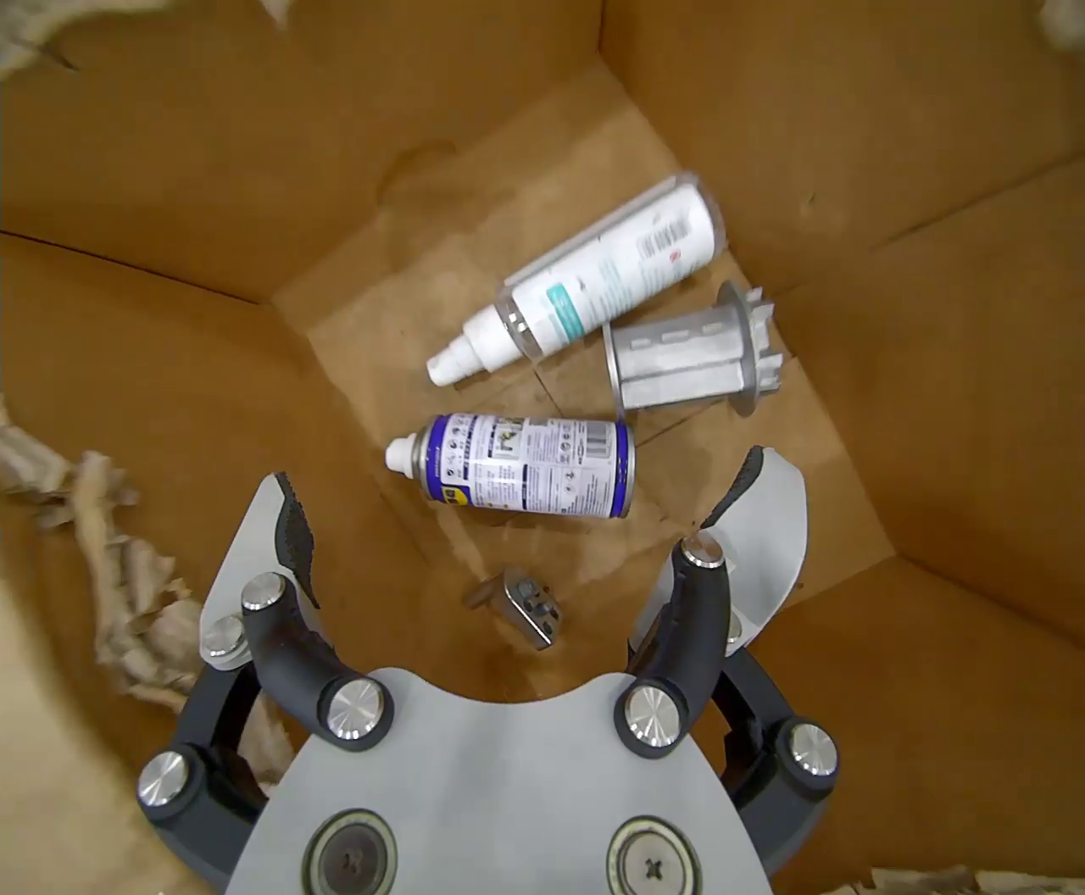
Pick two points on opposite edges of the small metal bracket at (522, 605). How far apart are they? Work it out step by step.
Actual span ≈ 4.6 cm
Edges: (483, 581), (560, 629)
Span in pixels = √((560 − 483)² + (629 − 581)²) = 91 px
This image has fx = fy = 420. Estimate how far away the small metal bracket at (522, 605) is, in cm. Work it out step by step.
Depth = focal length × actual span ÷ span in pixels = 420 × 4.6 ÷ 91 = 21.2 cm
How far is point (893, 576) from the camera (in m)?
0.187
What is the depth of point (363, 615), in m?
0.174
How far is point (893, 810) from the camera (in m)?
0.109
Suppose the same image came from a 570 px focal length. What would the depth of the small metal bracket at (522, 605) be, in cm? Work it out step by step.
Depth = focal length × actual span ÷ span in pixels = 570 × 4.6 ÷ 91 = 28.8 cm
